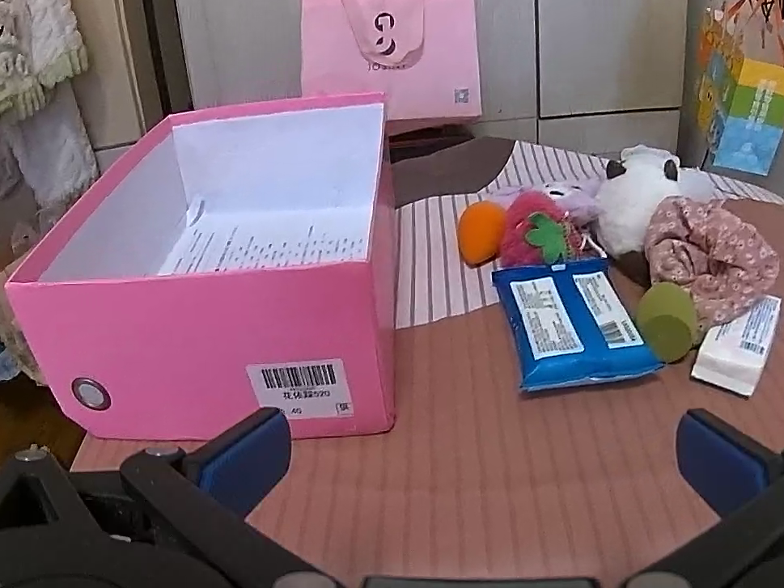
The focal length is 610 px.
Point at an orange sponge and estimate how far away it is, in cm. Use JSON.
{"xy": [481, 227], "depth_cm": 45.6}
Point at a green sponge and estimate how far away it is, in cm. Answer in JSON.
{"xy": [666, 319], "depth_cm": 34.9}
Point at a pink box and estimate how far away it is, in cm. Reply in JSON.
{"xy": [221, 279], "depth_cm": 25.3}
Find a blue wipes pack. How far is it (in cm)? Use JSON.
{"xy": [572, 330], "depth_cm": 36.2}
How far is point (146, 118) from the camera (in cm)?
118.5
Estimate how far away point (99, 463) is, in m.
0.29
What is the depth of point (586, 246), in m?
0.47
